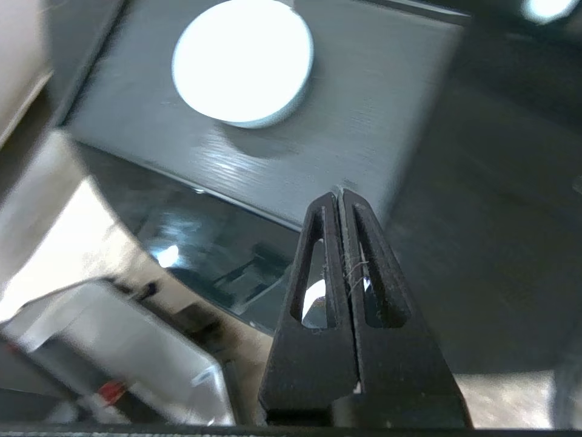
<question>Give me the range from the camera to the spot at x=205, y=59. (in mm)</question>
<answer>About 378 mm.</answer>
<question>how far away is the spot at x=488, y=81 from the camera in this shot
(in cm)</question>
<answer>About 35.8 cm.</answer>
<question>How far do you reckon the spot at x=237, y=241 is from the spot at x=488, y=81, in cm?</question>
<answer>About 28.3 cm.</answer>
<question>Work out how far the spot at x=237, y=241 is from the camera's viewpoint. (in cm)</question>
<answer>About 37.7 cm.</answer>
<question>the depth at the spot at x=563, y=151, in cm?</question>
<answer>About 33.2 cm.</answer>
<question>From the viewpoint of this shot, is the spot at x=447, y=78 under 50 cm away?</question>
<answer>Yes.</answer>
